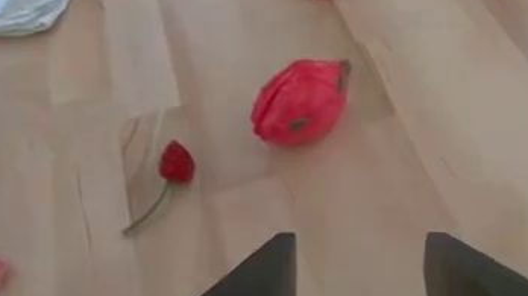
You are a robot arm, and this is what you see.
<question>Which way, and how far, should the hand shift sideways to be centered on the stem at [134, 226]?
[1] left 12.6 cm
[2] right 12.6 cm</question>
<answer>1</answer>
<question>If the hand keeps moving straight where it points, how far until the fingertips are level with the stem at [134, 226]?
[1] 17.3 cm
[2] 36.6 cm</question>
<answer>1</answer>
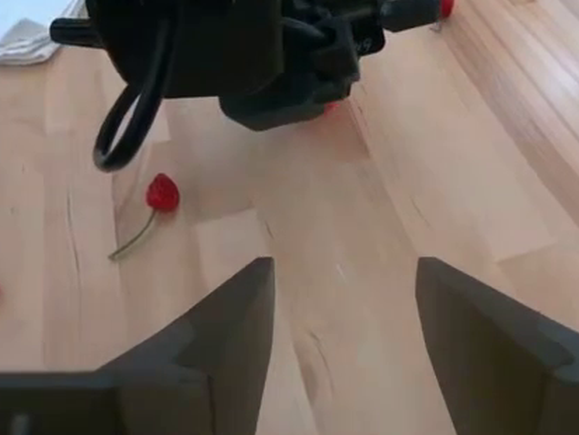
<question>Which way, and how far, should the hand shift sideways to be centered on the stem?
[1] right 13.6 cm
[2] left 13.6 cm</question>
<answer>2</answer>
<question>If the hand keeps moving straight where it points, how far until the fingertips are level with the stem?
[1] 16.7 cm
[2] 8.5 cm</question>
<answer>1</answer>
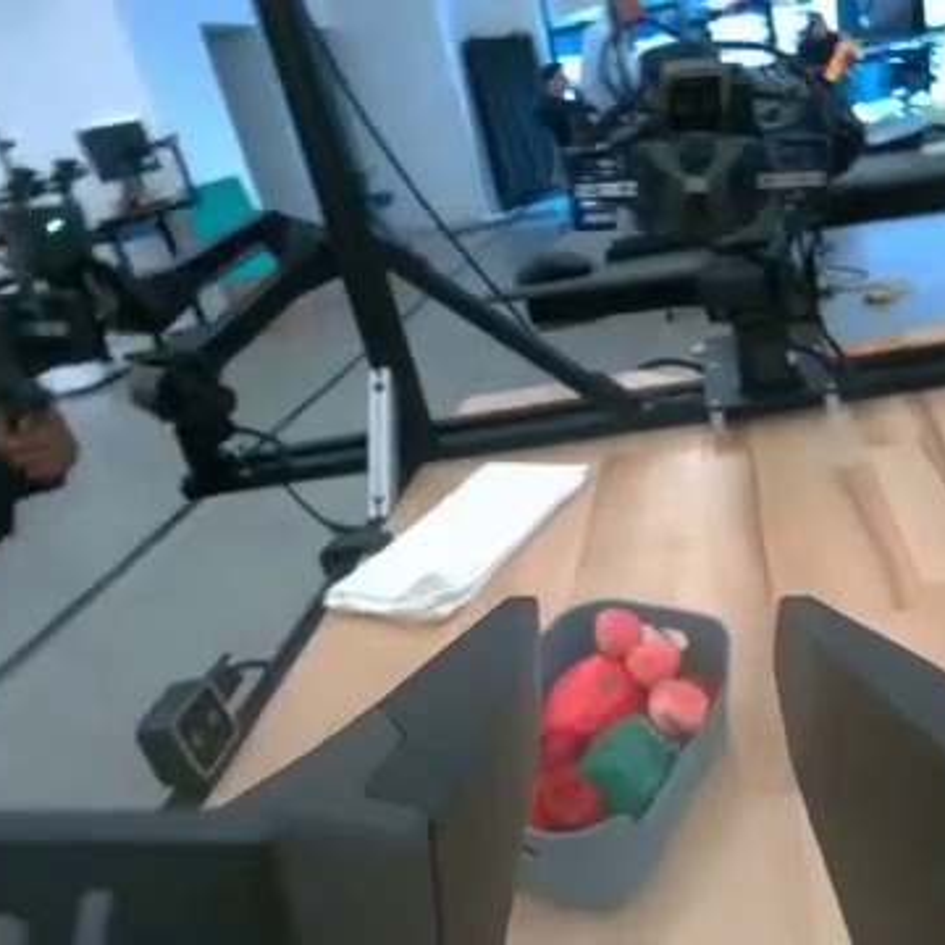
<question>Which way, and how far, should the hand shift sideways to be centered on the blue container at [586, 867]?</question>
<answer>Left 1.2 cm.</answer>
<question>If the hand keeps moving straight where it points, how far until the fingertips are level with the blue container?
[1] 18.4 cm
[2] 11.2 cm
[3] 30.1 cm
[4] 6.9 cm</question>
<answer>1</answer>
